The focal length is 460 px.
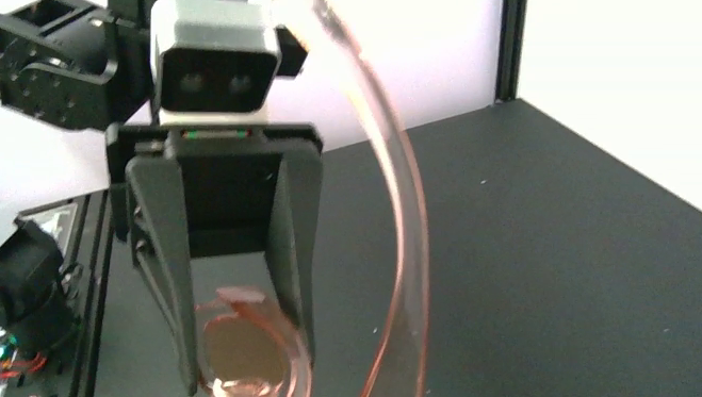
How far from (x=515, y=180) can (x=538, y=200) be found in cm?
5.1

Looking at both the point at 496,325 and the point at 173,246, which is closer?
the point at 173,246

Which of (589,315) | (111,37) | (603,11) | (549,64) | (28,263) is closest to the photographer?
(111,37)

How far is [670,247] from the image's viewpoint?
525 millimetres

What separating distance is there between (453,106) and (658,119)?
33.4cm

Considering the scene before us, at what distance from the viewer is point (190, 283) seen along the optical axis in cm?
17.8

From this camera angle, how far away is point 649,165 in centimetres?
63.4

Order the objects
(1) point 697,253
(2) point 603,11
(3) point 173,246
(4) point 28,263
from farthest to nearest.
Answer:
(2) point 603,11
(1) point 697,253
(4) point 28,263
(3) point 173,246

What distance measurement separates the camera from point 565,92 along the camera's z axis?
0.75 meters

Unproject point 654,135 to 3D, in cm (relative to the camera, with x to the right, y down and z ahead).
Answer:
(39.1, -8.1, 61.6)

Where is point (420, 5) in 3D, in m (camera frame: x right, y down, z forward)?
(0.108, -0.305, 0.744)

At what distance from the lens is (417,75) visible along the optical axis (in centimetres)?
80.5

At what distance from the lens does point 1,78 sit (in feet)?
0.84

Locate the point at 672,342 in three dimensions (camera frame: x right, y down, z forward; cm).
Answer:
(29.4, 13.2, 43.2)

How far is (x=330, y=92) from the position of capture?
0.77m

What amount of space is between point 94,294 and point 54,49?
0.40 m

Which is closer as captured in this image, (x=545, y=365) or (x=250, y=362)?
(x=250, y=362)

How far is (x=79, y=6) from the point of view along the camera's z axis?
0.28m

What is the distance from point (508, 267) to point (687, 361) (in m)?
0.17

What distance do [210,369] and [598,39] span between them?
2.275ft

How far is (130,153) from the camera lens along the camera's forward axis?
7.69 inches

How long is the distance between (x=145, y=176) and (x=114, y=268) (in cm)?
48.0

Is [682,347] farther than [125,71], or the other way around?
[682,347]
